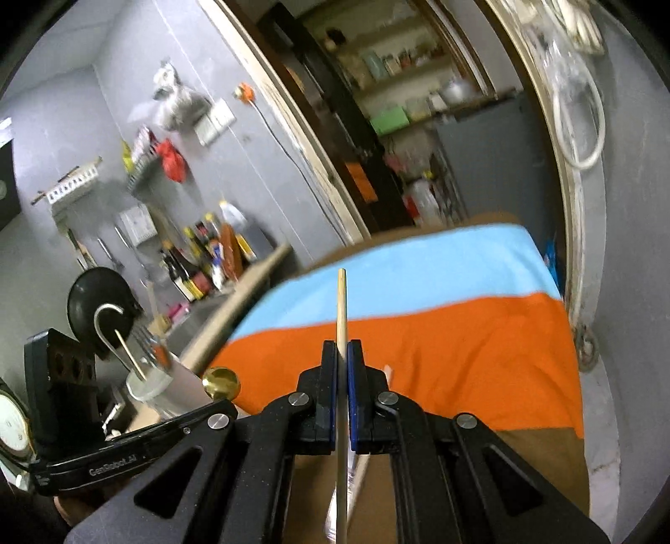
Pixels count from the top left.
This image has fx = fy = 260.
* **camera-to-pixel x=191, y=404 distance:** 21.3 cm
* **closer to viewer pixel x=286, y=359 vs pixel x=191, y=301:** Pixel x=286, y=359
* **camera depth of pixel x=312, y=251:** 86.9 cm
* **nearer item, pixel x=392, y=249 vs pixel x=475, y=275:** Pixel x=475, y=275
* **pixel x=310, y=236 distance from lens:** 83.5 cm
